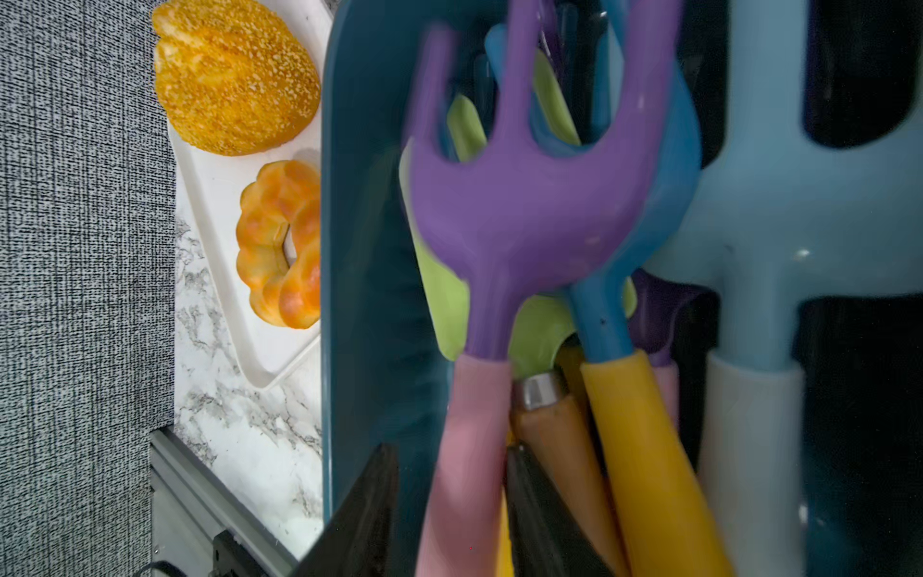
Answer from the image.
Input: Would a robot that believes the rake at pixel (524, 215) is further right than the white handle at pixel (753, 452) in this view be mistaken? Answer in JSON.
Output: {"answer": "yes"}
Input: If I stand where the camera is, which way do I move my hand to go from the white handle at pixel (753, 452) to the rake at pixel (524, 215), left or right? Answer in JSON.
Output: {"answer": "left"}
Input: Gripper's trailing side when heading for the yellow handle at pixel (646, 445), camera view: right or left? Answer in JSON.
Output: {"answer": "left"}
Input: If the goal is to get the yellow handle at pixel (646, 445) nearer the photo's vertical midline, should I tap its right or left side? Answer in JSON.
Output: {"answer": "right"}
